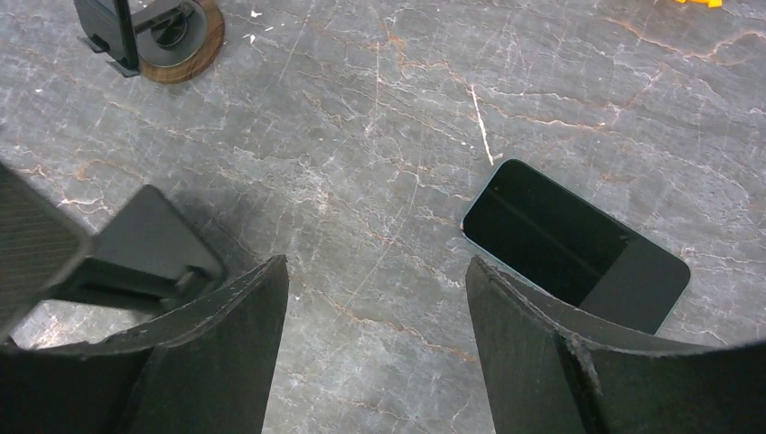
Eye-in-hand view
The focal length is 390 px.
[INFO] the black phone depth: 0.27 m
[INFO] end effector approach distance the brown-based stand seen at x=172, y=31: 0.27 m
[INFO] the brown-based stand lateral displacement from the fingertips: left 0.19 m
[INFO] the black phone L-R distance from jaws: right 0.14 m
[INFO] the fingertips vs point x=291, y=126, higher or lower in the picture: lower
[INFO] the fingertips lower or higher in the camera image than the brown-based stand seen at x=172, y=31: lower
